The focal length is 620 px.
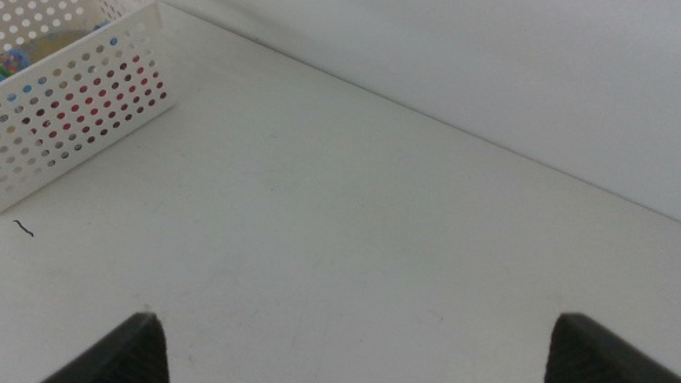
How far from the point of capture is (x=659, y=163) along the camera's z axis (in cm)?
58.7

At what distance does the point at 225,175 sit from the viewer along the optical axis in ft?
2.17

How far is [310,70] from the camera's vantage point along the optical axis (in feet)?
2.52

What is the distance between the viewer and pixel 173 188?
649 millimetres

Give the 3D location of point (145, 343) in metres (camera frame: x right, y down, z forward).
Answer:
(-0.033, 0.026, 0.105)

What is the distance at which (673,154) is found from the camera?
0.57 m

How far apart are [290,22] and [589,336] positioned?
681mm

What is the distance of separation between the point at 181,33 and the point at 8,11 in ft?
0.68

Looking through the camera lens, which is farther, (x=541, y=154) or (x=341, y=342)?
(x=541, y=154)

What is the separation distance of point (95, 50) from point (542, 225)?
464mm

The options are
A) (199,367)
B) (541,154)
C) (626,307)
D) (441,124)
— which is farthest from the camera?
(441,124)

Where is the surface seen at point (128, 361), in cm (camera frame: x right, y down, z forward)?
(-3.4, 2.7, 9.8)

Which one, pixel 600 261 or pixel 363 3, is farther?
pixel 363 3

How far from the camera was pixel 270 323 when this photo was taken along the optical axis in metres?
0.55

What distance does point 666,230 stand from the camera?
0.61 m

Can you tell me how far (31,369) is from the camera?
1.711 feet

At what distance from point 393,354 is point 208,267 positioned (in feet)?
0.62
